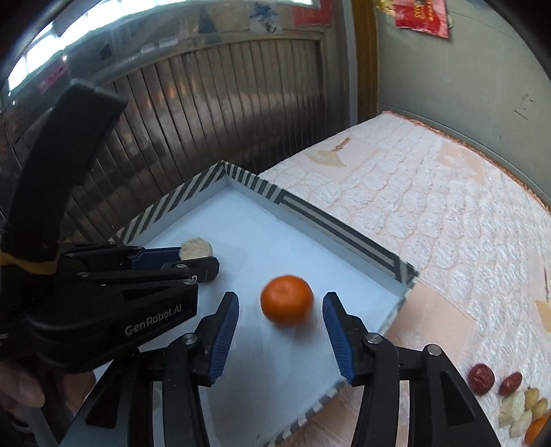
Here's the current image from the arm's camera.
Q1. How far away does the point at <292, 167> sit from the point where this was shot?
A1. 264 mm.

Q2. Quick one: depth of the point at <299, 217>?
A2. 179 mm.

Q3. Less than 460 mm between the lens and the point at <147, 205>?
A3. Yep.

Q4. Need depth of the point at <384, 162> from the camera.
A4. 255 mm.

